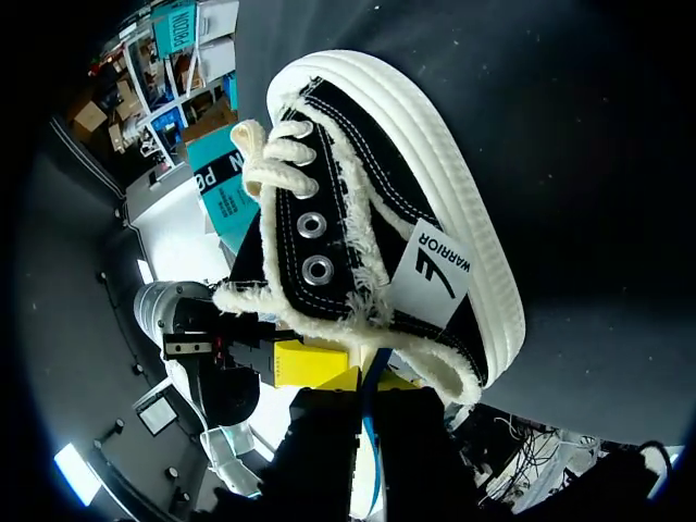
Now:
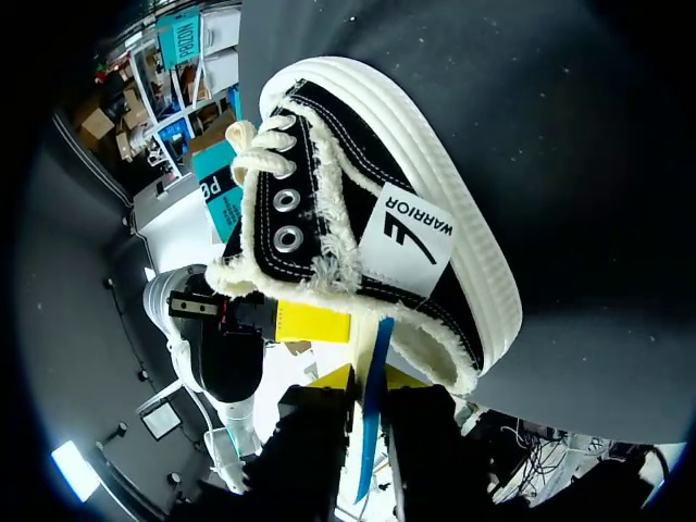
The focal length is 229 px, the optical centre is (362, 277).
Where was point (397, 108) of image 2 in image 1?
[426, 125]
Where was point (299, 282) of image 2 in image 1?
[336, 319]
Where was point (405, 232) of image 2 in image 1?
[433, 268]
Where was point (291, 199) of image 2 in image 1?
[317, 224]
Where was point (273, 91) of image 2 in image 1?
[285, 90]
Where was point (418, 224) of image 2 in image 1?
[444, 261]
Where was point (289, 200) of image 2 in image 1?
[315, 226]
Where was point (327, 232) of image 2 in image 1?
[360, 264]
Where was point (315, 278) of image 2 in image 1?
[353, 315]
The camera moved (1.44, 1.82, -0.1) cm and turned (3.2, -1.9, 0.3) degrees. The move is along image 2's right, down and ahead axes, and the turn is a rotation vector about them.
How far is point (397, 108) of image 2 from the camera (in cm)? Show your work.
In image 1: (426, 125)
Lens distortion: too large to triangulate
Depth ≈ 8.9 cm
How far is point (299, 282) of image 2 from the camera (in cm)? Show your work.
In image 1: (336, 319)
Lens distortion: small
With the camera's turn undone = (336, 319) rotated by (-3.2, 1.9, -0.3) degrees = (344, 332)
Parallax in y = 332 − 282 = 50 px
Pixels from centre = 332 − 277 = 55 px
Depth = (focal length × move down − pixels from centre × move ahead) / parallax = (229 × 1.82 − 55 × (-0.1)) / 50 = (416.78 − (-5.5)) / 50 = 422.28 / 50 = 8.4 cm
